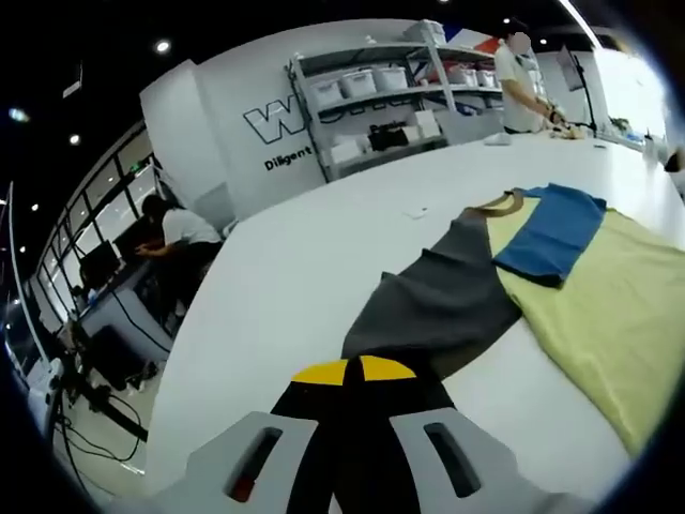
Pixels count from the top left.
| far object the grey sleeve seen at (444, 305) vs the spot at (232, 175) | spot at (232, 175) |
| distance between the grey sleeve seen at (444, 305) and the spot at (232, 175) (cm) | 249 |
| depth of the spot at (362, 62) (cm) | 191 |
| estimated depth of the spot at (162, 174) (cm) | 152 |
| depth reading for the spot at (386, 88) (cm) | 167 |
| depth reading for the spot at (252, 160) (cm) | 212 |
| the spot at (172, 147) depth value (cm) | 154 |
